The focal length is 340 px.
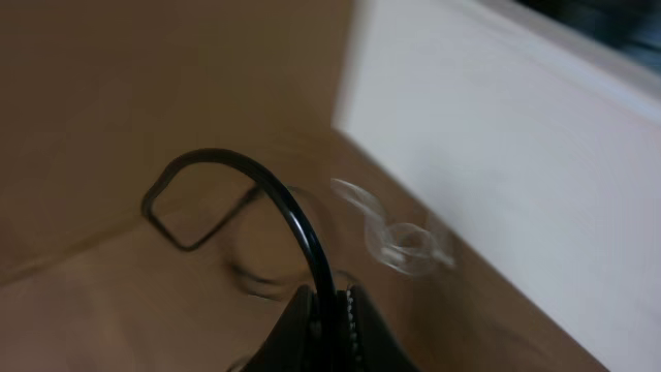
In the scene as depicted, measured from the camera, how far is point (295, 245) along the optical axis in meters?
0.60

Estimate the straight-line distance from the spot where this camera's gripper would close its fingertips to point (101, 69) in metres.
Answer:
0.45

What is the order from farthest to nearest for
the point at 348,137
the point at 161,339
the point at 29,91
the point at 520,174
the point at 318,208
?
the point at 348,137, the point at 318,208, the point at 520,174, the point at 161,339, the point at 29,91

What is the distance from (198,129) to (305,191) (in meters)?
0.23

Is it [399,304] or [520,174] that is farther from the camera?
[399,304]

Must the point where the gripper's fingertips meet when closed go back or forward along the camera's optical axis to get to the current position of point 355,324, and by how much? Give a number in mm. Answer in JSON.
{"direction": "back", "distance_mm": 21}

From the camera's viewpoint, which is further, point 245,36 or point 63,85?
point 245,36

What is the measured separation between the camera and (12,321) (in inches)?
18.01

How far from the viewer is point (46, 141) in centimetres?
41.1

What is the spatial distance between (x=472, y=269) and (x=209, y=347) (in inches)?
18.42

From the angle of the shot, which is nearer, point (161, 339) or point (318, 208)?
point (161, 339)

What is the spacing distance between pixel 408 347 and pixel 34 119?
0.58m

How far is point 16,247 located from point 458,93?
691 mm

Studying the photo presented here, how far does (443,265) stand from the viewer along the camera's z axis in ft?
2.04

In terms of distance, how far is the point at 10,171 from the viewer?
0.41 m

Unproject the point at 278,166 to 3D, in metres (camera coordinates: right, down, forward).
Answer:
(-0.117, -0.041, 0.713)

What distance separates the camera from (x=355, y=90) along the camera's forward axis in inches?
27.71

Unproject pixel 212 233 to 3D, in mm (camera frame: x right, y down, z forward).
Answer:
(-214, 82, 591)

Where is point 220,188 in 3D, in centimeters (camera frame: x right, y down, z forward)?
(-22.0, 0.4, 65.4)

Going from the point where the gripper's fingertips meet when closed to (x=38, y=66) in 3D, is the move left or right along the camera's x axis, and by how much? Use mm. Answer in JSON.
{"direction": "left", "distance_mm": 321}

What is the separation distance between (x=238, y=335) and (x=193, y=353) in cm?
6.3

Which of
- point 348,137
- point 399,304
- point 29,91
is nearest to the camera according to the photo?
point 29,91

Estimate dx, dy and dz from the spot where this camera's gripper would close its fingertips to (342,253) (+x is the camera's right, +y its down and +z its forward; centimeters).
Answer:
(1.7, 8.7, 50.9)

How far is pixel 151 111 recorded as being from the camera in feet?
1.57

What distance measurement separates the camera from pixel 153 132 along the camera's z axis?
50.2cm

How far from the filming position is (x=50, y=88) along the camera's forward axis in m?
0.38

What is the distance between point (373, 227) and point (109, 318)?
0.45 meters
